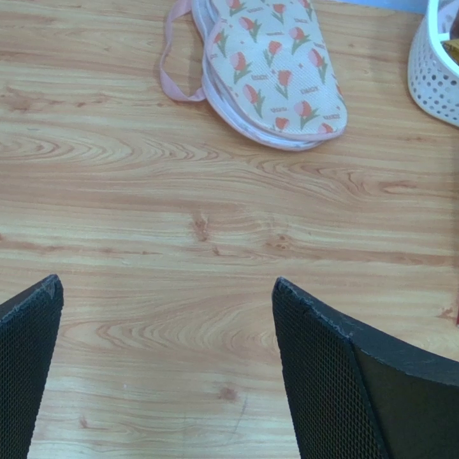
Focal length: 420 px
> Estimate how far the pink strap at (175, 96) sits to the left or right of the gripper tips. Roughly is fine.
right: 7 millimeters
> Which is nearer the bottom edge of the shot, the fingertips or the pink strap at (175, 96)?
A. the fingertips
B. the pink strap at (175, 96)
A
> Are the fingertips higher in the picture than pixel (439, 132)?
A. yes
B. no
B
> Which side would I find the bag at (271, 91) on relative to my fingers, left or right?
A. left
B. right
B
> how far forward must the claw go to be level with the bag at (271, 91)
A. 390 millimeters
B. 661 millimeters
A
